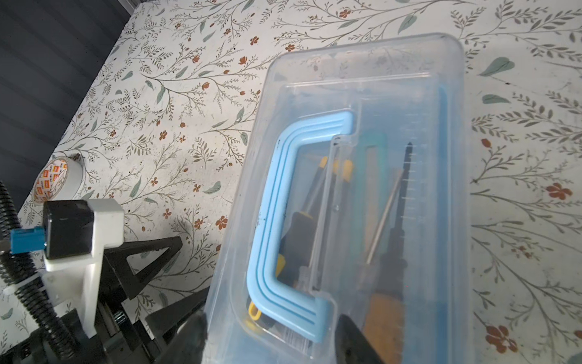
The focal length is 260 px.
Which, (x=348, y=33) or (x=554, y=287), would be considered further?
(x=348, y=33)

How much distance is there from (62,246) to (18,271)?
3.1cm

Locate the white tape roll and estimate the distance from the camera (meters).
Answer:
[51, 187], 0.432 meters

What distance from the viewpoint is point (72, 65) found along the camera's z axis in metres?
0.55

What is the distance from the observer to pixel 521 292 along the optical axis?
0.22 metres

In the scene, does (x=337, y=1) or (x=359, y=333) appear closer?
(x=359, y=333)

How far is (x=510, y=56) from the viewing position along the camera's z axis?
294 millimetres

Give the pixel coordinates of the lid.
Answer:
[392,77]

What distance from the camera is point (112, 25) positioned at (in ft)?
2.03

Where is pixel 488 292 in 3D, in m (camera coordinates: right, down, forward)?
(0.160, 0.085, 0.225)

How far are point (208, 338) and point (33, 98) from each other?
63.3 centimetres

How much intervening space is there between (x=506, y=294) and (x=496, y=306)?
0.01 meters

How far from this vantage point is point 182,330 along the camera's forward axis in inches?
3.18

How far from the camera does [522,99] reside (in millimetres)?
274

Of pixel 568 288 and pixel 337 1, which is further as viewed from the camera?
pixel 337 1

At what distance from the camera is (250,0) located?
475 mm

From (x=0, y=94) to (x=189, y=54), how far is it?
0.37m

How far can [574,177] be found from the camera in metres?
0.24

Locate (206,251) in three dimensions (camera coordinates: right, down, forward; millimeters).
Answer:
(-106, 81, 311)
